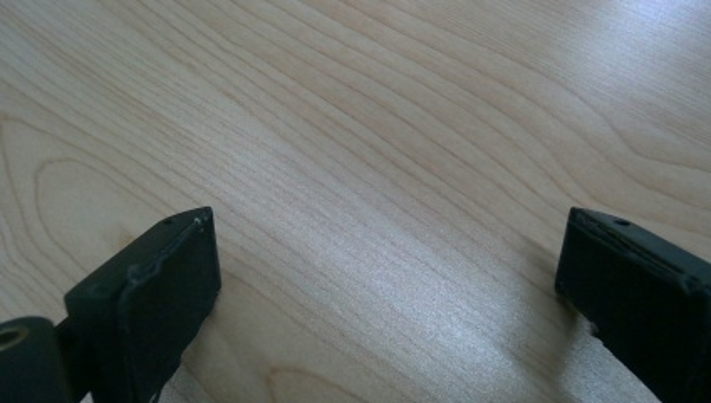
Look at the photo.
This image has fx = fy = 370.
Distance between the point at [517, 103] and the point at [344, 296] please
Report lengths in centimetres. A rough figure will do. It's about 9 cm.
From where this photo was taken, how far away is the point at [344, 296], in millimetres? Approximately 97 mm.
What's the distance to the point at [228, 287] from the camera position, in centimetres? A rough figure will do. The point at [228, 287] sits about 10 cm away.
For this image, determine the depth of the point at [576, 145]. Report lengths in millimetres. It's about 119 mm away.
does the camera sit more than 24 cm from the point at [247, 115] Nope
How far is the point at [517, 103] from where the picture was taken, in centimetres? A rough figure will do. Looks like 13 cm.
